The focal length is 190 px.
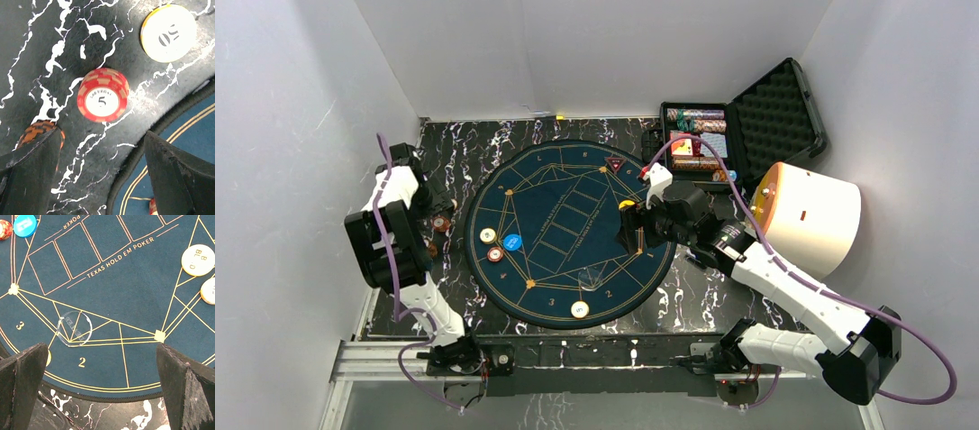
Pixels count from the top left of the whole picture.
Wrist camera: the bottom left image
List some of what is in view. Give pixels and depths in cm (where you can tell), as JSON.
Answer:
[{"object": "clear disc", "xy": [74, 328]}, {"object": "cream blind button", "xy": [199, 259], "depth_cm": 30.3}, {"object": "red-and-cream chip", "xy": [0, 229], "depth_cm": 38.4}, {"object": "blue disc", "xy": [25, 224], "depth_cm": 38.1}]

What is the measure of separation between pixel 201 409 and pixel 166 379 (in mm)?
47

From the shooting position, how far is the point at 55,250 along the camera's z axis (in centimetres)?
36.9

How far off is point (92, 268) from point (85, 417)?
263mm

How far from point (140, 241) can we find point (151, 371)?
220mm

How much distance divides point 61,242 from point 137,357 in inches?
9.98

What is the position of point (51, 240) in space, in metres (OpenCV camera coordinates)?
(-0.106, -0.156, 0.372)

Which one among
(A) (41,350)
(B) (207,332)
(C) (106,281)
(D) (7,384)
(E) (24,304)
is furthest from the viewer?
(E) (24,304)

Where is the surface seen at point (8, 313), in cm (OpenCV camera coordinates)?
(-19.5, -1.7, 38.3)

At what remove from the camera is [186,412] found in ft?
0.298

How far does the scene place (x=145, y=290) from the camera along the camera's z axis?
322 millimetres

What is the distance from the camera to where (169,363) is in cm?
11.6

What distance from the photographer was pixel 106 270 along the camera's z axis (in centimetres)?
34.2

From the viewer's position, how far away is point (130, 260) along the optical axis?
1.090ft

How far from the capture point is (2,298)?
1.275 feet

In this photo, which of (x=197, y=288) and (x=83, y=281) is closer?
(x=197, y=288)

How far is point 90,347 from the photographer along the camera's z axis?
0.340 meters

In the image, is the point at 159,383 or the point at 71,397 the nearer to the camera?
the point at 159,383
